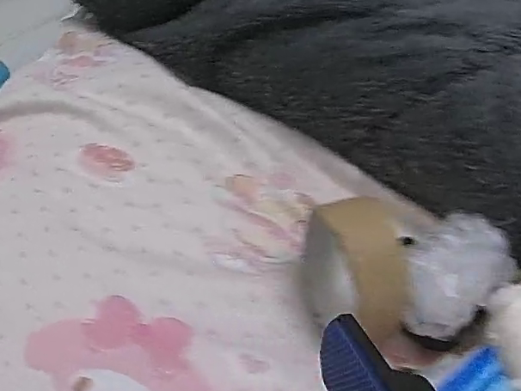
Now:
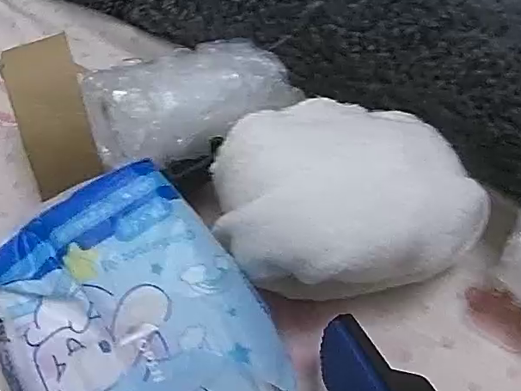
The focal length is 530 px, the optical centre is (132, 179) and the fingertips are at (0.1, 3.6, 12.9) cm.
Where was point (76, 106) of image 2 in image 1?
[400, 280]
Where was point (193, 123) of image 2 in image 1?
[474, 298]
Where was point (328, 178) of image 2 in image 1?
out of view
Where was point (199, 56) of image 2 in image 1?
[462, 233]
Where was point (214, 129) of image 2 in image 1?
[479, 300]
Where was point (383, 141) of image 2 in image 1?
out of view
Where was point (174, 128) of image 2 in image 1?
[468, 304]
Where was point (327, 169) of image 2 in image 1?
out of view
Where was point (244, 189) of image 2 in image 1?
out of view
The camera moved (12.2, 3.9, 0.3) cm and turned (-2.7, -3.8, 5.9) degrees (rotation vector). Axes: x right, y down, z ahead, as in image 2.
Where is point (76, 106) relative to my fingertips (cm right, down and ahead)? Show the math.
Match in image 1: (400, 280)
Lens distortion: too large to triangulate
Depth by eye: about 15.4 cm
Right of the camera = (x - centre x) * depth / focal length = (76 - 132) * 15.4 / 530 = -1.6 cm
Down from the camera = (y - centre y) * depth / focal length = (106 - 179) * 15.4 / 530 = -2.1 cm
Offset = (right, down, depth) - fingertips = (-1.6, -2.1, 15.4) - (0.1, 3.6, 12.9) = (-1.7, -5.7, 2.5) cm
Would the fingertips close on that exact spot? no
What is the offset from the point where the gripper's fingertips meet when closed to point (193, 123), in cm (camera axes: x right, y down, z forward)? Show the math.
Match in image 1: (474, 298)
Lens distortion: too large to triangulate
Depth by eye: about 15.0 cm
Right of the camera = (x - centre x) * depth / focal length = (193 - 132) * 15.0 / 530 = 1.7 cm
Down from the camera = (y - centre y) * depth / focal length = (123 - 179) * 15.0 / 530 = -1.6 cm
Offset = (right, down, depth) - fingertips = (1.7, -1.6, 15.0) - (0.1, 3.6, 12.9) = (1.6, -5.2, 2.1) cm
Would the fingertips close on that exact spot? no
